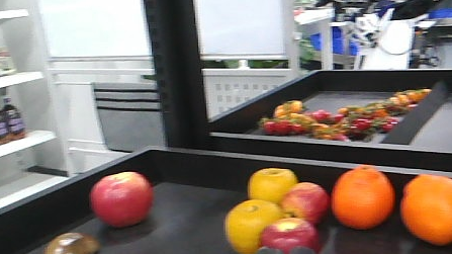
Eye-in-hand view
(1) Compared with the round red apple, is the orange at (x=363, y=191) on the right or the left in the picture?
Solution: right
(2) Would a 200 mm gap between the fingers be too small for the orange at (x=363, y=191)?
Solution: no
